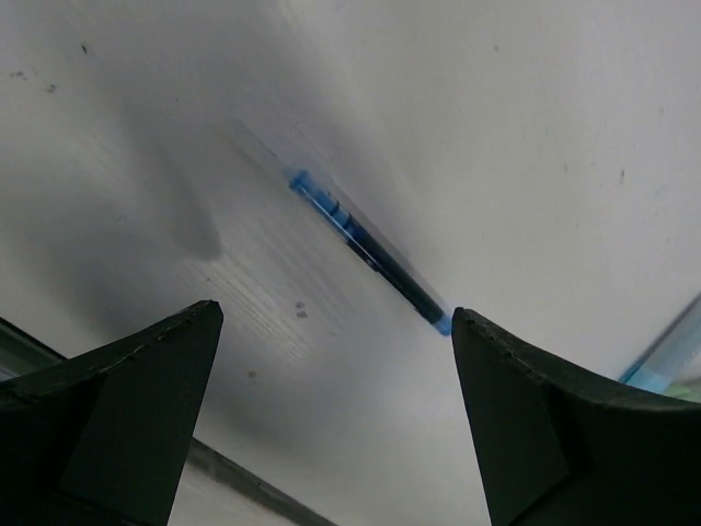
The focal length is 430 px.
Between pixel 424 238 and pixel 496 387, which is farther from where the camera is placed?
pixel 424 238

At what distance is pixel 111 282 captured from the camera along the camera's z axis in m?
0.16

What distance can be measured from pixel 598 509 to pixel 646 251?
20.8 centimetres

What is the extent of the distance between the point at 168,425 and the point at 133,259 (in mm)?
69

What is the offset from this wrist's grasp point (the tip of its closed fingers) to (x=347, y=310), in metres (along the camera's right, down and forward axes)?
(0.005, 0.003, 0.044)

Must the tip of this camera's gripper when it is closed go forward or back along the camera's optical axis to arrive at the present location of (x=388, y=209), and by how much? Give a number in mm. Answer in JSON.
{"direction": "forward", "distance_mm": 24}

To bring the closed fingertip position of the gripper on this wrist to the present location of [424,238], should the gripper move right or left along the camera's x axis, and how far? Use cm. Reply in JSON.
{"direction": "right", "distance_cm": 3.8}

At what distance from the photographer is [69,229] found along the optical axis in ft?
0.47

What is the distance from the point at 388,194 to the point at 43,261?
126 millimetres

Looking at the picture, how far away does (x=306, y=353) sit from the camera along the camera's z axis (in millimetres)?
200

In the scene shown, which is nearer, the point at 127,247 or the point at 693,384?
the point at 127,247

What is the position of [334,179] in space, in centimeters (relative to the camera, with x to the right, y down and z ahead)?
(-0.6, -3.3, 16.0)

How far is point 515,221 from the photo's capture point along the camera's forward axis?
0.637ft

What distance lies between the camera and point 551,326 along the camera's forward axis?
0.24 m

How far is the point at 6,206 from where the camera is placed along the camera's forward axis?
5.31 inches

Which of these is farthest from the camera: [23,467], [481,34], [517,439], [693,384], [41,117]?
[693,384]

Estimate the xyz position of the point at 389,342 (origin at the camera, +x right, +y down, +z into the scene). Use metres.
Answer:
(0.019, 0.037, 0.210)

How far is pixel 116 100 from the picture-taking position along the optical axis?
12.8 centimetres

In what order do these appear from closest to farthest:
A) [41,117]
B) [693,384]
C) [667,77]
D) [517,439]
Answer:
[517,439]
[41,117]
[667,77]
[693,384]

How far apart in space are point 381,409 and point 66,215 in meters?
0.17

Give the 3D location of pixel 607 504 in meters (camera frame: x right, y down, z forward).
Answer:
(0.038, 0.035, 0.063)

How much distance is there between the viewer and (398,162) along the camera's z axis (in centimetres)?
16.4

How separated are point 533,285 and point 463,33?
12.7cm

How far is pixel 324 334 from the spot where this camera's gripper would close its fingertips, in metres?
0.05

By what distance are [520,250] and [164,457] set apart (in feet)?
0.55

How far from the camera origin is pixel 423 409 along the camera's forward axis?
0.801 feet

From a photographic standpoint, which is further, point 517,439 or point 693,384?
point 693,384
